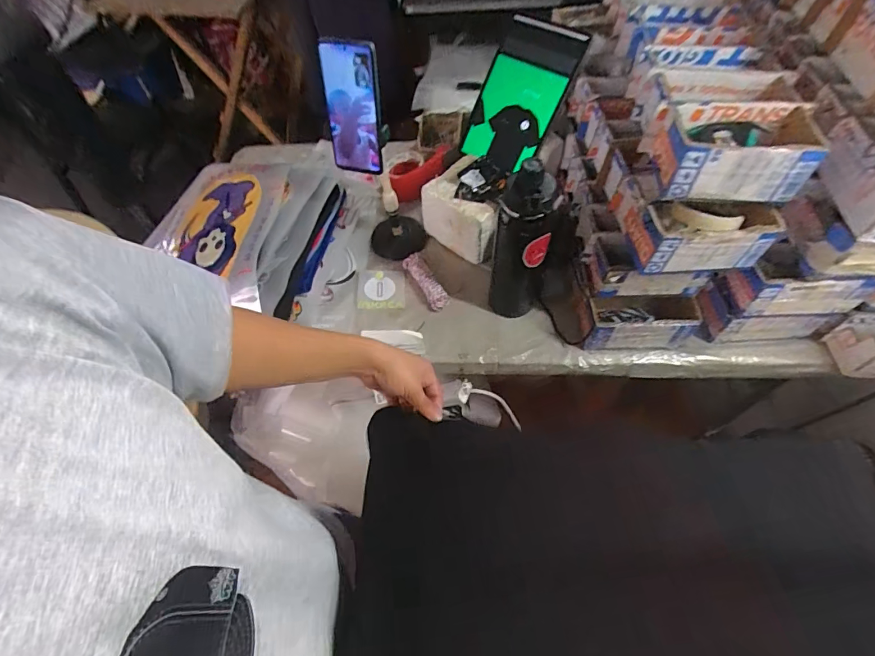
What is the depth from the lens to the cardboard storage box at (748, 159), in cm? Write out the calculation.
Edges: (648, 152), (827, 152)
Physical size across the view ≈ 21.6 cm
Apparent size = 827 - 648 = 179 px
Focal length ≈ 440 px
Distance = focal length * physical size / apparent size = 440 * 21.6 / 179 = 53.1 cm
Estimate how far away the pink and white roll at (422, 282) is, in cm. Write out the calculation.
Edges: (408, 257), (443, 308)
Physical size across the view ≈ 11.3 cm
Apparent size = sqrt((443 - 408)^2 + (308 - 257)^2) = 62 px
Distance = focal length * physical size / apparent size = 440 * 11.3 / 62 = 80.2 cm
